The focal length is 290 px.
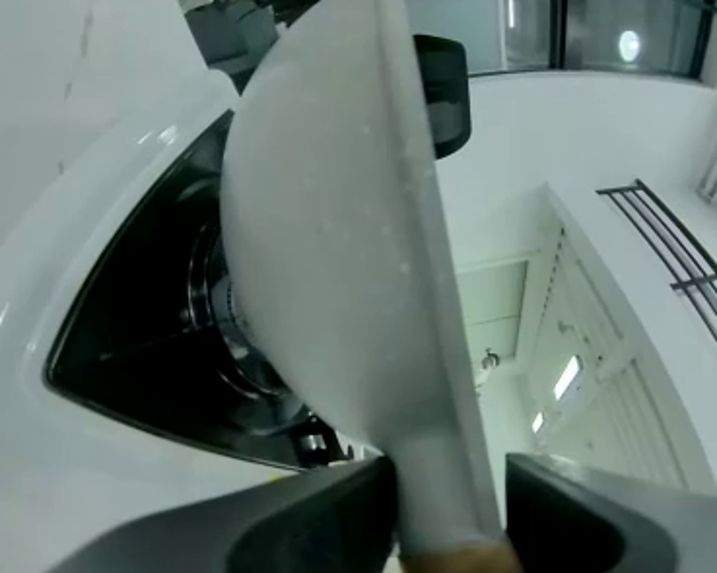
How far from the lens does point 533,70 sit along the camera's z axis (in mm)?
2076

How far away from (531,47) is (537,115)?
2.189 ft

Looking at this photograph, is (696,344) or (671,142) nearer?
(696,344)

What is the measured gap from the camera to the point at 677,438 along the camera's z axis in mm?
1016

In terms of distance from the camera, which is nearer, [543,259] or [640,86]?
[640,86]

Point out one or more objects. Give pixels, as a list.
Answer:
- pan (329,208)

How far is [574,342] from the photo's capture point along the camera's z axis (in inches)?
116.35

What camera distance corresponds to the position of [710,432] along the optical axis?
30.63 inches

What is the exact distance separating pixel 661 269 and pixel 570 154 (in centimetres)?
148.3

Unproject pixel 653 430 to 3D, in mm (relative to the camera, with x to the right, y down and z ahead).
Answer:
(2354, 1199, 1432)

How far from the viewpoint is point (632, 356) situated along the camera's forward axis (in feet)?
5.58

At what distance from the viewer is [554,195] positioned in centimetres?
250.7

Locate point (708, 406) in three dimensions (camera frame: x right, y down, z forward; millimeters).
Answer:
(2049, 721, 858)

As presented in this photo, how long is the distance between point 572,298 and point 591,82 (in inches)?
94.00

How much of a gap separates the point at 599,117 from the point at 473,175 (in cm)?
143.0

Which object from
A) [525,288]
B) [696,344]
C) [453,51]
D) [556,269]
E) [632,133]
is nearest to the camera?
[453,51]

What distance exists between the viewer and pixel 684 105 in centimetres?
160.0

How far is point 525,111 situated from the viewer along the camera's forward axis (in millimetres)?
2190
